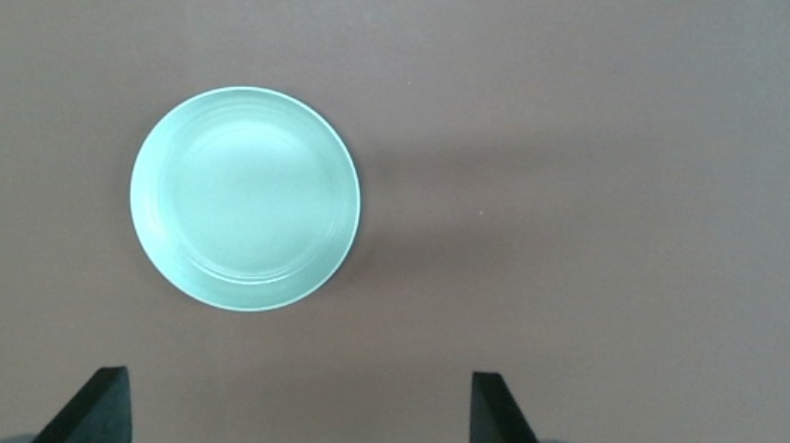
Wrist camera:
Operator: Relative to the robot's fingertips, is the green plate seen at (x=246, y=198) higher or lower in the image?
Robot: In the image, the green plate seen at (x=246, y=198) appears higher than the robot's fingertips.
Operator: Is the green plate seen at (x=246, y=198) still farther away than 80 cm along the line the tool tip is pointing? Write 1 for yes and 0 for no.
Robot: 0
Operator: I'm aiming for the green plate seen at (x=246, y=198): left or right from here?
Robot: Left for the green plate seen at (x=246, y=198).
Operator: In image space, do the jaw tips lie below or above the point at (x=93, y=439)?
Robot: In the shot, the jaw tips are above the point at (x=93, y=439).
